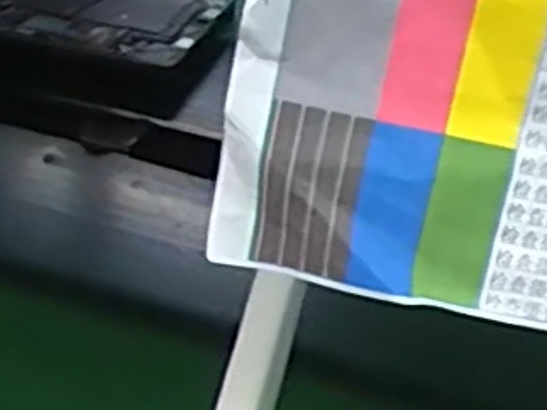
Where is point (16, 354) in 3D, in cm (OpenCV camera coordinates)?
(-16.8, 9.8, 67.7)

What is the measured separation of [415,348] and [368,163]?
39.6cm

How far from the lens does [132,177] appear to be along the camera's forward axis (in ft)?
2.654

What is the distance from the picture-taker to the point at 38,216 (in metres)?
0.787

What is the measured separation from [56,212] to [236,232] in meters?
0.482

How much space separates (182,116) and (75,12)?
172mm

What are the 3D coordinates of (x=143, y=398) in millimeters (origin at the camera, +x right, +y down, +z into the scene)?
(-81, 121, 636)

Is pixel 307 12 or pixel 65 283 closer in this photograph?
pixel 307 12

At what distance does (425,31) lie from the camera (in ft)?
1.027

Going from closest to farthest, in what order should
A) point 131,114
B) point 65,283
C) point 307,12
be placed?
1. point 307,12
2. point 65,283
3. point 131,114

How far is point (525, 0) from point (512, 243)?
0.081m

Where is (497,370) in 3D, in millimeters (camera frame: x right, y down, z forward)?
(157, 117, 685)

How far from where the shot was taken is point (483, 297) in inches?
13.00

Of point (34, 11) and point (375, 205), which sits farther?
point (34, 11)

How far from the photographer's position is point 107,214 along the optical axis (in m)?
0.779

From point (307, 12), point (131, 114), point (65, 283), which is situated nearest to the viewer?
point (307, 12)

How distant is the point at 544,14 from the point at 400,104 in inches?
2.14

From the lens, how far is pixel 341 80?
32.0 cm

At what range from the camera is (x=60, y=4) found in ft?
3.163

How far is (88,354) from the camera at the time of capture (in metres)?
0.675

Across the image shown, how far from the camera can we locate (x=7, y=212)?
0.788 meters

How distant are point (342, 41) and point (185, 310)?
0.411 meters

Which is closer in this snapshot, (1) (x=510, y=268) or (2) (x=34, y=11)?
(1) (x=510, y=268)
